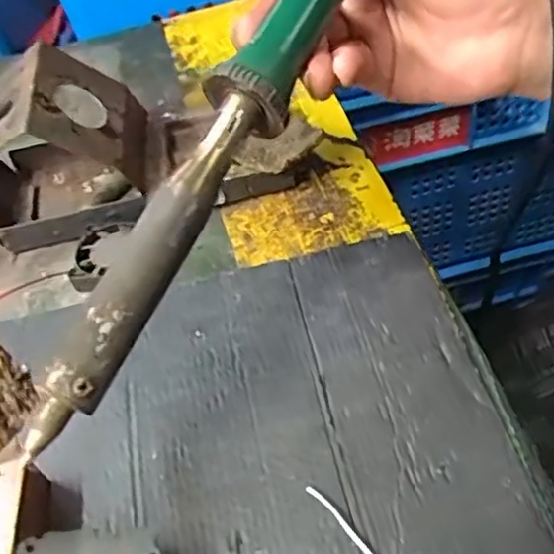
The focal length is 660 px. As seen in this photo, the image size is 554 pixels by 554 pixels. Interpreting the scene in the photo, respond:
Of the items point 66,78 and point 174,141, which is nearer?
point 66,78

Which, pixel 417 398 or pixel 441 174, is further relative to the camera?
pixel 441 174

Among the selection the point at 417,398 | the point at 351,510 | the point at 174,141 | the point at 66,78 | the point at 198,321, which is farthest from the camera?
the point at 174,141

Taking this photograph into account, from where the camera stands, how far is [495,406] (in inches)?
10.32

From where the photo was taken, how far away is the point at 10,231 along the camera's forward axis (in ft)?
1.184

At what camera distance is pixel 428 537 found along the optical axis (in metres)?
0.234

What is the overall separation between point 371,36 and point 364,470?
0.625ft

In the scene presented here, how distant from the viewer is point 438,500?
0.796 ft

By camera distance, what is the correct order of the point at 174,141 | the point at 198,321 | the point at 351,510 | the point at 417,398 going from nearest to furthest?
the point at 351,510
the point at 417,398
the point at 198,321
the point at 174,141

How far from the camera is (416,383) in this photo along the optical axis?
275 millimetres

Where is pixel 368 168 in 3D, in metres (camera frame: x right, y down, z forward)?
(0.052, -0.061, 0.373)

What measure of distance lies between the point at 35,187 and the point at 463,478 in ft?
0.965

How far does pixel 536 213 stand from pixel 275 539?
27.68 inches

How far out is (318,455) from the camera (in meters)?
0.263

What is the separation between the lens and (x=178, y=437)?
0.277 metres

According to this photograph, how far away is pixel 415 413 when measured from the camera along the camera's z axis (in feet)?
0.873

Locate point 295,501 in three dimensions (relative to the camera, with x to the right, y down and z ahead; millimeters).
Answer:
(7, 86, 252)

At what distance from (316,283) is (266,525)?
0.119 m

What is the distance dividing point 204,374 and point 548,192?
0.654 metres

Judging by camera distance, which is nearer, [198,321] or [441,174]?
[198,321]

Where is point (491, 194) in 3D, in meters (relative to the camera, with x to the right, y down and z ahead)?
(0.262, -0.101, 0.796)

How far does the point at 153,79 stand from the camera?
0.473 m

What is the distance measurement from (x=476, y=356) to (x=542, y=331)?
0.568ft
